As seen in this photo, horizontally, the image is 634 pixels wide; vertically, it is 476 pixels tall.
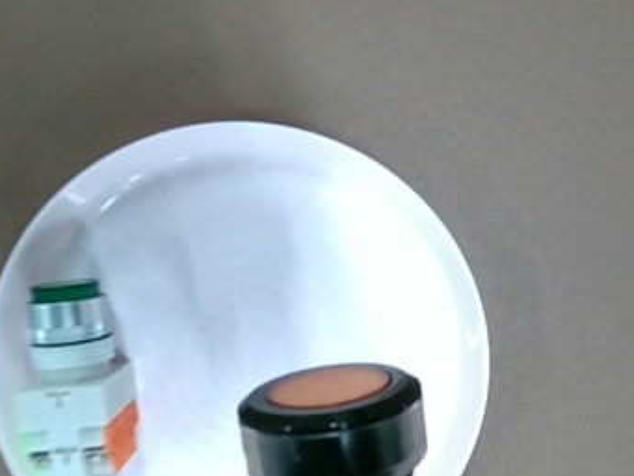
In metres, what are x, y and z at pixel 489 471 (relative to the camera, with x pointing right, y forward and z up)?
(0.073, 0.293, -0.099)

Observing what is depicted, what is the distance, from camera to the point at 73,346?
0.849ft

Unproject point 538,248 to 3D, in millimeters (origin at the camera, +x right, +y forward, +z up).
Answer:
(90, 285, -4)

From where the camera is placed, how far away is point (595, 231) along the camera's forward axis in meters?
0.284

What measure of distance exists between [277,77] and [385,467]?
18.7 cm

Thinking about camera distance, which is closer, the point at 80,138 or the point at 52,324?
the point at 52,324

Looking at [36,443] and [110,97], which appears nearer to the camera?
[36,443]

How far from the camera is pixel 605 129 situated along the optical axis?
281 mm

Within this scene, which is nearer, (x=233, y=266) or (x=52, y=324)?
(x=52, y=324)

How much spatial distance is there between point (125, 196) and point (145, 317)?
0.047 metres

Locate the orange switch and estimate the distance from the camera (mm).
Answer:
[331,441], 123 mm

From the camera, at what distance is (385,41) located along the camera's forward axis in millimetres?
279

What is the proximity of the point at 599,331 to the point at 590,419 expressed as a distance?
0.038 metres

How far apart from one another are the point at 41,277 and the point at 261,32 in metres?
0.120

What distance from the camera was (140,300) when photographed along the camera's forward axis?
28.2 centimetres

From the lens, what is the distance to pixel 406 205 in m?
0.271

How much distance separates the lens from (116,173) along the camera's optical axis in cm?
27.0

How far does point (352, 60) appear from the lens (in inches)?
10.99

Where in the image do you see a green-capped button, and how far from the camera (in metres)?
[71, 372], 0.258 metres
